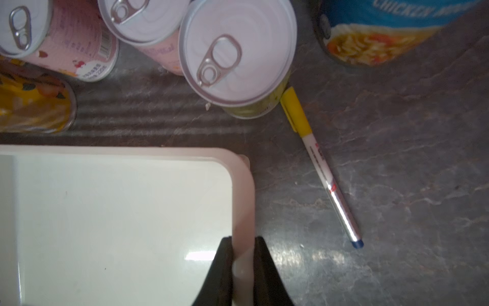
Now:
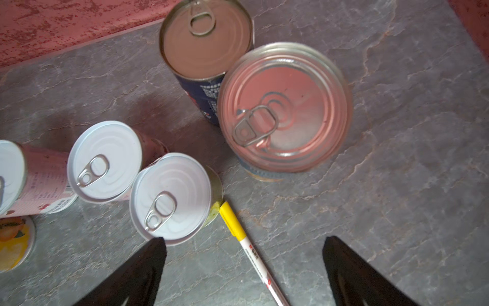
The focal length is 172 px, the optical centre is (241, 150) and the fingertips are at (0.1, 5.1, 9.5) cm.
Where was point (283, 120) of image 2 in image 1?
out of view
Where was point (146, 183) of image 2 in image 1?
[200, 20]
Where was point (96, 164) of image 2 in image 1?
out of view
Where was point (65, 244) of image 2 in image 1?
[106, 116]
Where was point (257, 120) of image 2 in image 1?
out of view
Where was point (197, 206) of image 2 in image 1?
[273, 58]
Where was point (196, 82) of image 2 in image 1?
out of view
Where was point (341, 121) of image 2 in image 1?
out of view
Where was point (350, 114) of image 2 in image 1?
out of view
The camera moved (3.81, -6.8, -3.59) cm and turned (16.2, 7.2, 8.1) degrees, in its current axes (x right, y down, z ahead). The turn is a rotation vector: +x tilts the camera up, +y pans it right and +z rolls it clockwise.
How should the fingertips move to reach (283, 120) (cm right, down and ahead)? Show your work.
Same point in image 1: out of view, so can't triangulate
Estimated depth ≈ 11.2 cm
Right of the camera ≈ 2.7 cm
Down from the camera ≈ -1.8 cm
Offset = (right, down, depth) - fingertips = (2.7, -1.8, 11.2) - (0.1, 5.1, 9.5) = (2.6, -6.9, 1.7) cm
Between the fingers? no
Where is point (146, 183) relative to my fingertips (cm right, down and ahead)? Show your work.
Same point in image 1: (200, 20)
Lens distortion: small, but non-square pixels can throw off triangulation
Estimated depth ≈ 15.9 cm
Right of the camera ≈ -8.8 cm
Down from the camera ≈ 2.9 cm
Offset = (right, down, depth) - fingertips = (-8.8, 2.9, 15.9) - (0.1, 5.1, 9.5) = (-8.9, -2.2, 6.4) cm
Between the fingers? no
